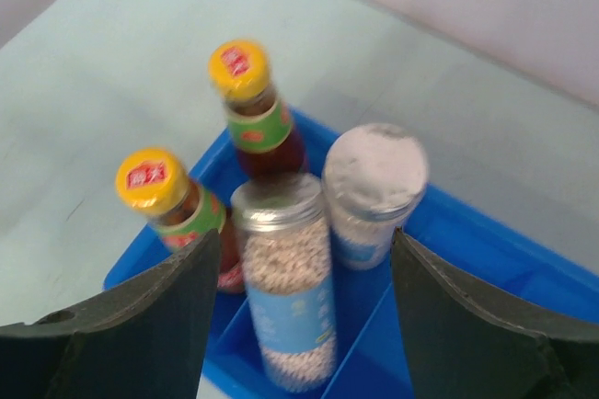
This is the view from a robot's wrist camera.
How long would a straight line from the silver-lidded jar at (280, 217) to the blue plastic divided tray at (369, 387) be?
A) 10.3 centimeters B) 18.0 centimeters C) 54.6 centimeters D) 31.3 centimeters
B
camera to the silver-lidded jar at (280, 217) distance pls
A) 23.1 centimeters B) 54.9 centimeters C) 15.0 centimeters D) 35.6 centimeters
A
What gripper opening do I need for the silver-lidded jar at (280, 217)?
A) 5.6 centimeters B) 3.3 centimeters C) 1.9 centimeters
A
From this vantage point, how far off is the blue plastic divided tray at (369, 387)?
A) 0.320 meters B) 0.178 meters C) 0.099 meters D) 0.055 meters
A
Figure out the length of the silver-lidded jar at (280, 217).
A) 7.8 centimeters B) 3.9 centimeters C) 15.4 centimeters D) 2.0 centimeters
C
